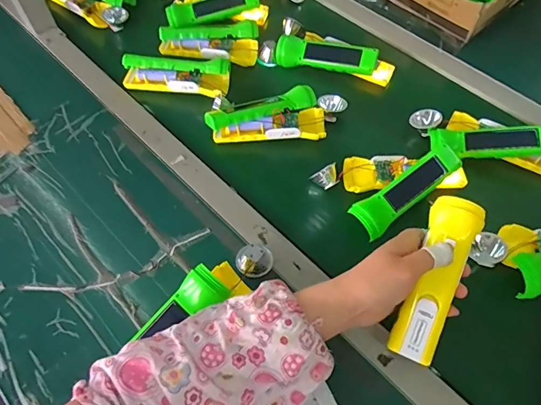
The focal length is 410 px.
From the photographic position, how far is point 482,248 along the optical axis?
490 millimetres

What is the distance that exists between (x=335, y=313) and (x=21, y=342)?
1.130ft

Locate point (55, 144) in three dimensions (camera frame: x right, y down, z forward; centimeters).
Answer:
(-30.7, -8.3, 59.5)

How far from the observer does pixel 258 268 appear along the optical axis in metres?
0.487

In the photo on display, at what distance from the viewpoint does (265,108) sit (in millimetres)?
590

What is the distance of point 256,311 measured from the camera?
363 millimetres

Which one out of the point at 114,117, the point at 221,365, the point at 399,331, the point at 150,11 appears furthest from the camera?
the point at 150,11

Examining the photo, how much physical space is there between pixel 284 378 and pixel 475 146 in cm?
41.5

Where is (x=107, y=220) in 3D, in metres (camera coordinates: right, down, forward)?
(-0.209, 0.024, 0.534)

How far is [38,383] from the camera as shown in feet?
1.419

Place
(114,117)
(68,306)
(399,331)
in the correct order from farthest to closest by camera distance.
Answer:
(114,117) > (68,306) > (399,331)

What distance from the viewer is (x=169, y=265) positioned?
0.496m

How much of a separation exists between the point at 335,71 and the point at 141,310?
468 mm

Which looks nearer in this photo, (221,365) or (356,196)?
(221,365)

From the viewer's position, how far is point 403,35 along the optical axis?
28.92 inches

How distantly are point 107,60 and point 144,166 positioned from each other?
0.285 m

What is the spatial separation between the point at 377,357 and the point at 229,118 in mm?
357

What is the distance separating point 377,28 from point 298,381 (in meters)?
0.635

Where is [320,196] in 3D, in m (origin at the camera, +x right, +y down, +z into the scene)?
(0.072, -0.008, 0.579)

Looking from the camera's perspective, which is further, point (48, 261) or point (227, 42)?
point (227, 42)

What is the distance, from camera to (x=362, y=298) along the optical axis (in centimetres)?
36.5

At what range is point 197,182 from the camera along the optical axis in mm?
568

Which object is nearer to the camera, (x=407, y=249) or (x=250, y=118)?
(x=407, y=249)
